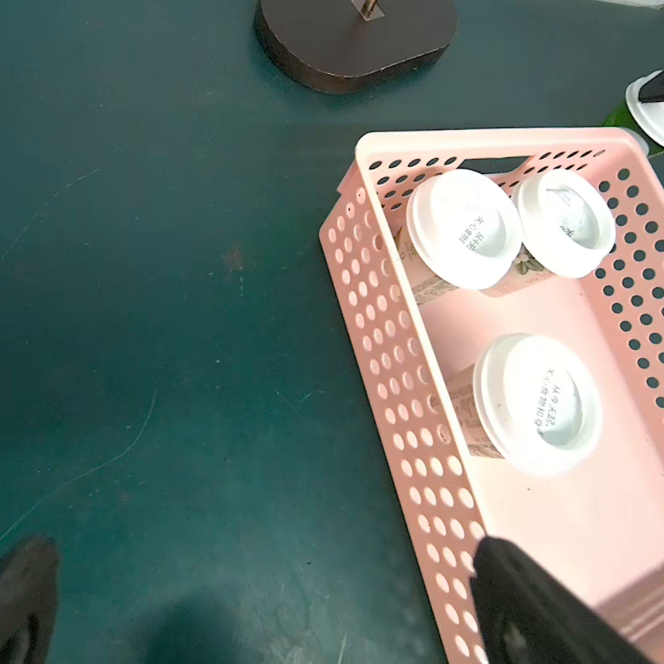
If you read the image row by row starting at the top edge, which of the yogurt lid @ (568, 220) or the white-lidded yogurt cup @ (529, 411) comes up first? The yogurt lid
Trimming the picture strip by strip from its top, does the white-lidded yogurt cup survive longer than the yogurt lid? Yes
From the wrist camera's view, which side of the white-lidded yogurt cup faces away from the gripper: left or right? Right
If you push the yogurt lid sideways from its left side, as seen from the camera, does it move toward the gripper or away from the gripper? Away from the gripper
